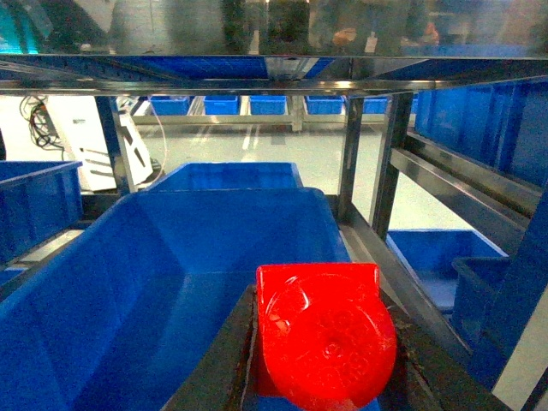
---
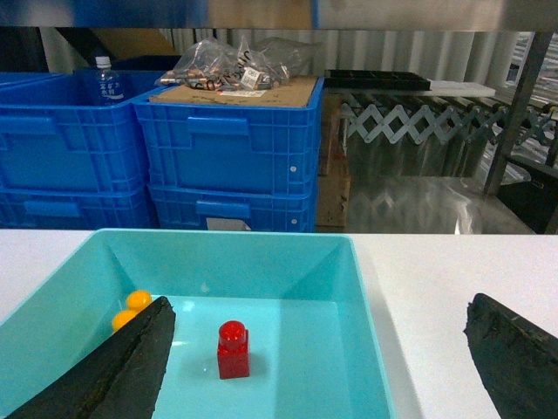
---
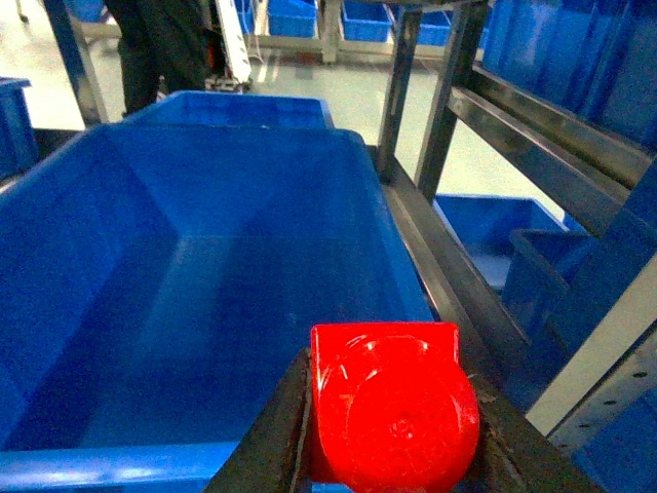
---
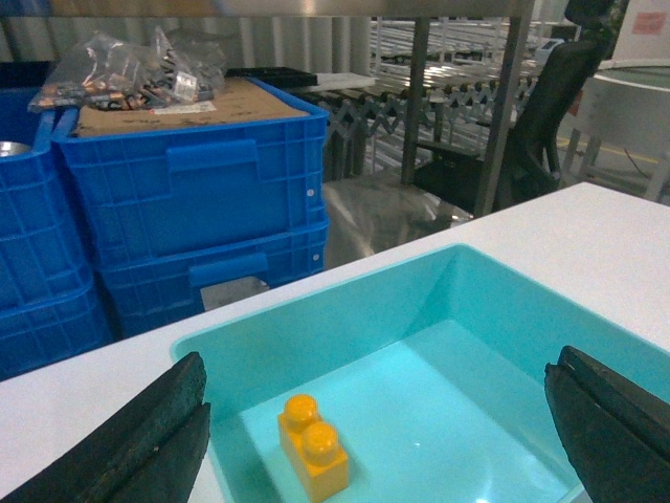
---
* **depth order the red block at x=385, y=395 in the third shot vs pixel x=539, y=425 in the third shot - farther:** pixel x=539, y=425 in the third shot
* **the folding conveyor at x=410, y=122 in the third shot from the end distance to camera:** 1.473 meters
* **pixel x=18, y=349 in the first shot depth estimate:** 0.311 meters
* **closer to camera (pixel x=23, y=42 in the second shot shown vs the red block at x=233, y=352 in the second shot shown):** the red block at x=233, y=352 in the second shot shown
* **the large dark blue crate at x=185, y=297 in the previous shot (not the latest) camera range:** 0.512 meters
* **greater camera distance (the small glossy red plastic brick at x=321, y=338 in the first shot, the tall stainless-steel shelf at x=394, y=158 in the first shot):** the tall stainless-steel shelf
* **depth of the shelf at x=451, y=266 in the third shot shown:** 0.630 meters
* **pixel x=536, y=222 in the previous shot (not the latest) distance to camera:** 1.218 meters
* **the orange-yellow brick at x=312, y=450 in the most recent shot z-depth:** 0.296 meters
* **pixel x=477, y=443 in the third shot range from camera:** 0.071 meters
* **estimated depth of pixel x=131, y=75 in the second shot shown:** 0.928 meters
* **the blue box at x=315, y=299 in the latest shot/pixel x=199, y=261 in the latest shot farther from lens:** pixel x=199, y=261 in the latest shot
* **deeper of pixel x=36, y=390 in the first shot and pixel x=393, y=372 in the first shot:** pixel x=36, y=390 in the first shot
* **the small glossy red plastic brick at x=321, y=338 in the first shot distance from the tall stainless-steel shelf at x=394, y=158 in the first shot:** 0.934 meters
